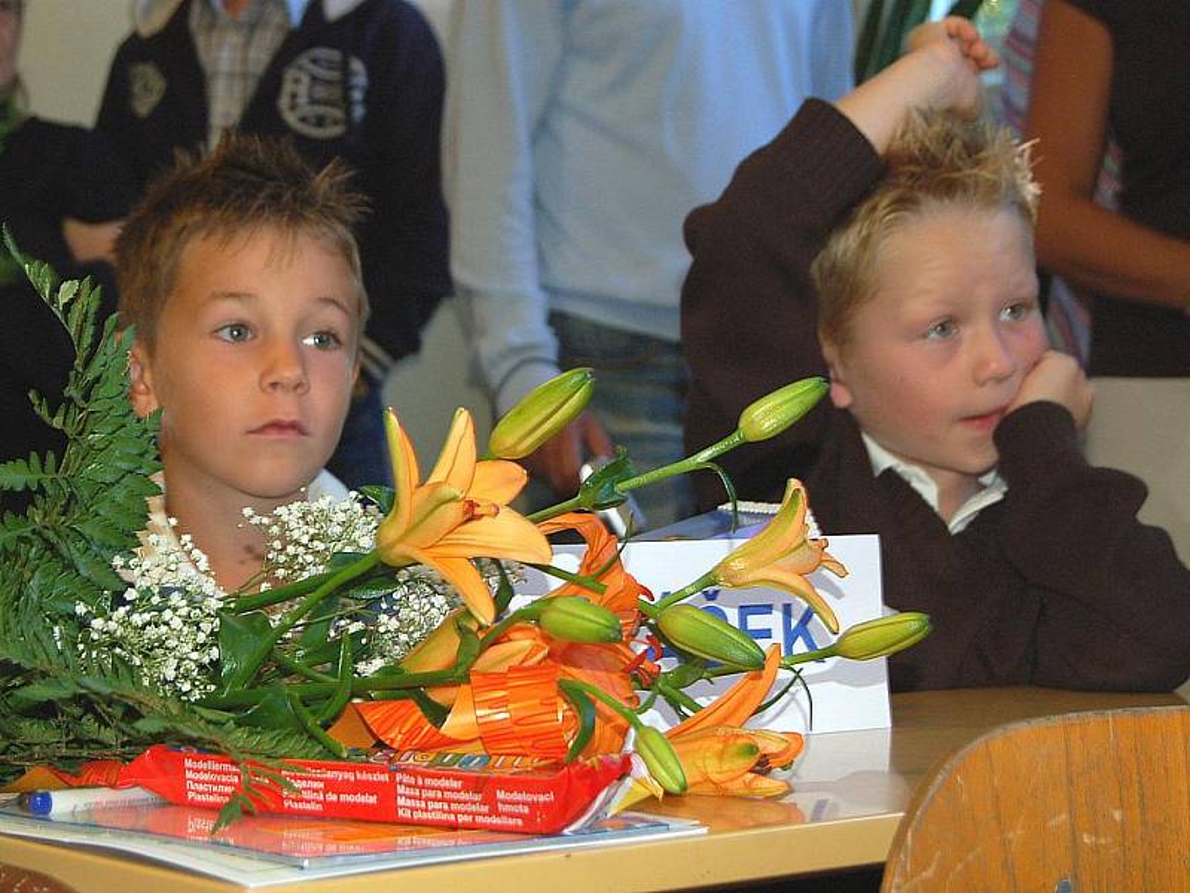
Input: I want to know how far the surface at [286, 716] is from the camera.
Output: About 1108 millimetres
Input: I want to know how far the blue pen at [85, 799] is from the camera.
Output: About 1127 millimetres
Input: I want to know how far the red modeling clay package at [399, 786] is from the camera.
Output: About 1062 millimetres
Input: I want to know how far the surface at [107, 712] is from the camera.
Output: About 1111 millimetres
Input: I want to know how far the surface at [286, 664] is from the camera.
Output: About 1125 millimetres
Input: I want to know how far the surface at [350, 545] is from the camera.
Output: About 1164 millimetres
